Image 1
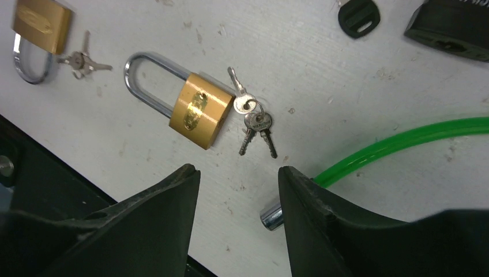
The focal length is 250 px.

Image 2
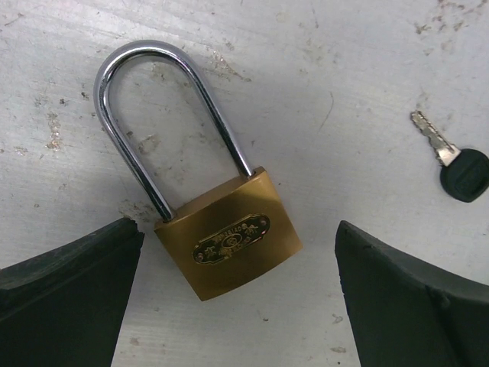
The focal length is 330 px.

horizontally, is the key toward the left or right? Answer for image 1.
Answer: right
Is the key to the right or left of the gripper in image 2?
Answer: right
